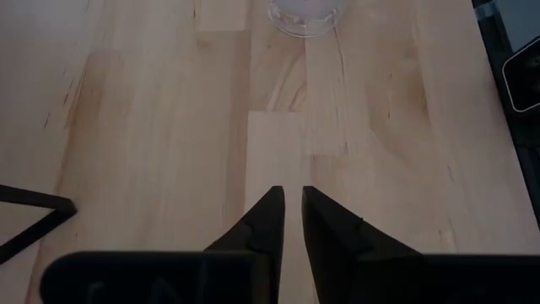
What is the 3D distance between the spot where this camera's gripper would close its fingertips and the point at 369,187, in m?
0.097

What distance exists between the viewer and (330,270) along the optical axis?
72 millimetres

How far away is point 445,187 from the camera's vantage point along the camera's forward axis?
187 mm

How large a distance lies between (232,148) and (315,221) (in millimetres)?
126

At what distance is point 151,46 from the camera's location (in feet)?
0.754

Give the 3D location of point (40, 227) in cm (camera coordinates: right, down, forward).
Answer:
(-15.6, 4.9, 18.2)

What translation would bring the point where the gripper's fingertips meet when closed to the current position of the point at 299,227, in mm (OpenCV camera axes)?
(8, 29, 71)

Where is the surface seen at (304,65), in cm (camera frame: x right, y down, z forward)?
(2.6, -7.2, 22.1)

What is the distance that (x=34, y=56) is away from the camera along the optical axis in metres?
0.229

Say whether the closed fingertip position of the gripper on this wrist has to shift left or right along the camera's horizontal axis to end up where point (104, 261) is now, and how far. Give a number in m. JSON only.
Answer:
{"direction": "left", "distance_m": 0.032}

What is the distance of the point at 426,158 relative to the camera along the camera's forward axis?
7.65 inches

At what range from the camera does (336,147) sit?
0.198 m

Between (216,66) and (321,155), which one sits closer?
(321,155)

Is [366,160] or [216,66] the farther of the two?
[216,66]

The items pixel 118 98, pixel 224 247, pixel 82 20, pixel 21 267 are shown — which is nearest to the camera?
pixel 224 247

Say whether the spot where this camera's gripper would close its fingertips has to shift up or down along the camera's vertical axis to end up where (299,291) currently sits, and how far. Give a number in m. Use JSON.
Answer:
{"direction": "down", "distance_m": 0.065}

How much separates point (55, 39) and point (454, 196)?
342 millimetres

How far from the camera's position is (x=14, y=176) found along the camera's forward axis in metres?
0.195

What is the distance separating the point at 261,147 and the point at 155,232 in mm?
92

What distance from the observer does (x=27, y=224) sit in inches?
7.25

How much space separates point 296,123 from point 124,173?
0.129 m

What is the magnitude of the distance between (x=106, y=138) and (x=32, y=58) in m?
0.107

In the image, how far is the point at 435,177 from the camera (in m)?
0.190

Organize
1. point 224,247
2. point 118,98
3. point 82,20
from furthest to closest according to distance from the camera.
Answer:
point 82,20, point 118,98, point 224,247

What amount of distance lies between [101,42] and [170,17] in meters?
0.063

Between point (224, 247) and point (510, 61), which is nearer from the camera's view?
point (224, 247)

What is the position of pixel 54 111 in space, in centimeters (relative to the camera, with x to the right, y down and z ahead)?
(-17.1, -3.4, 21.2)
